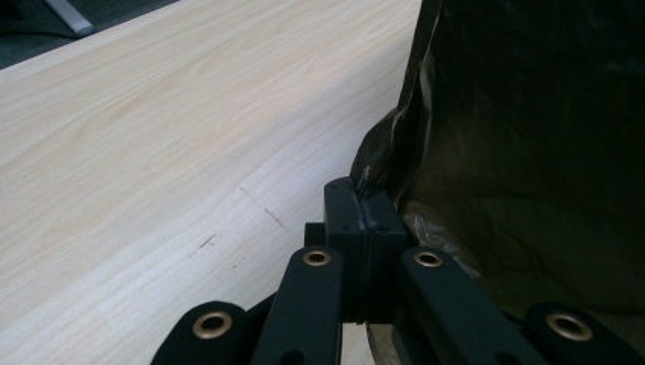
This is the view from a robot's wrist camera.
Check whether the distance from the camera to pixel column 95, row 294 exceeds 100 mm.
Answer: Yes.
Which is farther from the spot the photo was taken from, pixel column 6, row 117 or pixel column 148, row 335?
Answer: pixel column 6, row 117
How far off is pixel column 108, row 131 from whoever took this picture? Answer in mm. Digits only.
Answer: 264
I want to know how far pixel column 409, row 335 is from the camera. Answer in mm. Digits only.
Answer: 73
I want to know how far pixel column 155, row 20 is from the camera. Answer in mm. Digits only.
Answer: 345
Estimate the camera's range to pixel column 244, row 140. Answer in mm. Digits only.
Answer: 269
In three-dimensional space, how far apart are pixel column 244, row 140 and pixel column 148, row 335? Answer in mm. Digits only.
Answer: 151
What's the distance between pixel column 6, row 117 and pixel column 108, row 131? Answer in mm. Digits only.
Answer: 83
